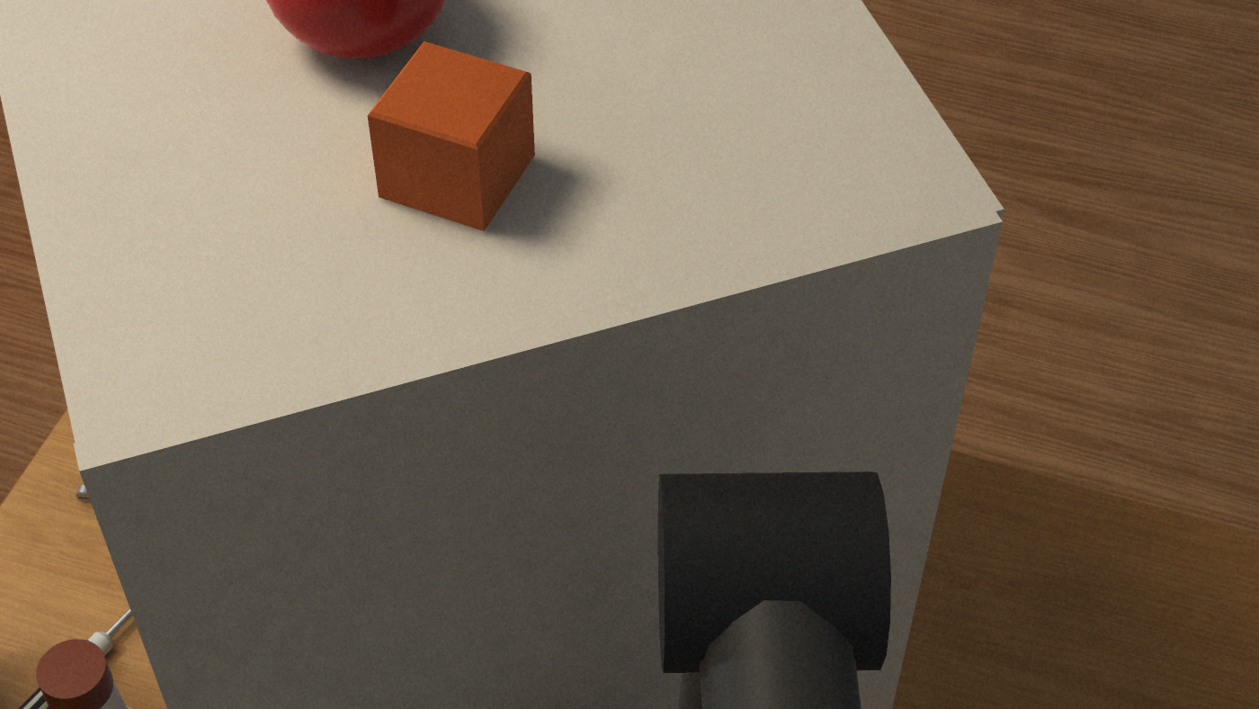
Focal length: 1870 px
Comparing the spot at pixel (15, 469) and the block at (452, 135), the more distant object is the spot at pixel (15, 469).
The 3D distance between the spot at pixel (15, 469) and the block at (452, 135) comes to 5.2 feet.
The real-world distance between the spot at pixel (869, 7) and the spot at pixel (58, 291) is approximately 6.8 feet.
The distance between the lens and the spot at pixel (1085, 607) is 3.7 feet.
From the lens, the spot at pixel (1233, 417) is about 6.9 feet away.
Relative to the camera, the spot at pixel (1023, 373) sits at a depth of 7.0 feet.
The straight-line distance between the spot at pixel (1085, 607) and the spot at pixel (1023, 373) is 3.4 feet.
